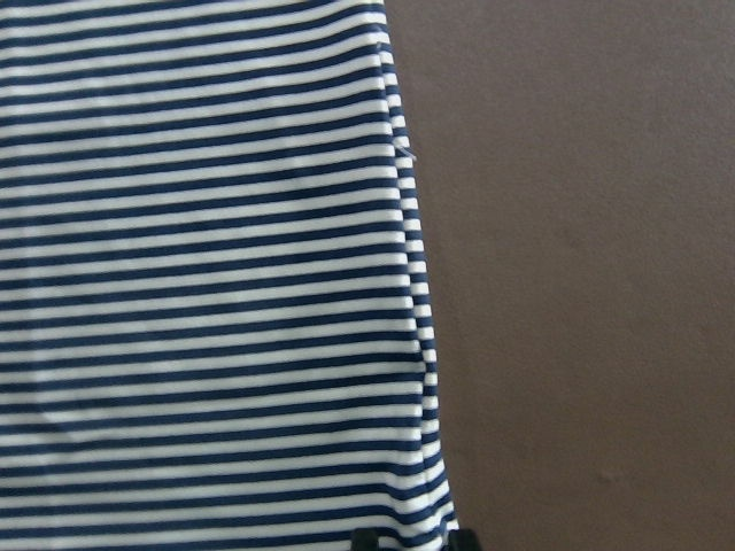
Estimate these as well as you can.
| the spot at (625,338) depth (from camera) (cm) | 16 |
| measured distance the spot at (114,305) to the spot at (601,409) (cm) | 15 |
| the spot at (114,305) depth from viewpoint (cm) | 16 |
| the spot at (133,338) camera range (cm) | 16 |
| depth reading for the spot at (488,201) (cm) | 16 |
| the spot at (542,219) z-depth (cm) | 16 |
